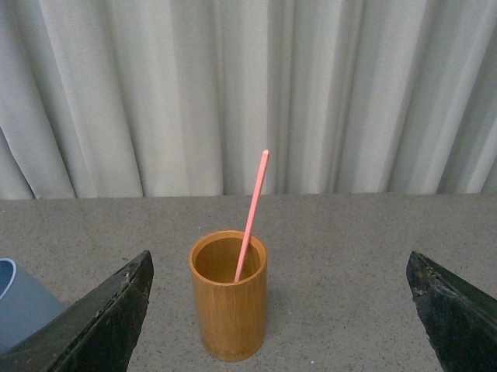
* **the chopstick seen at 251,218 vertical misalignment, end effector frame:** down: 12.4 centimeters
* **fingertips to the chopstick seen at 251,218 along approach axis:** 19.8 centimeters
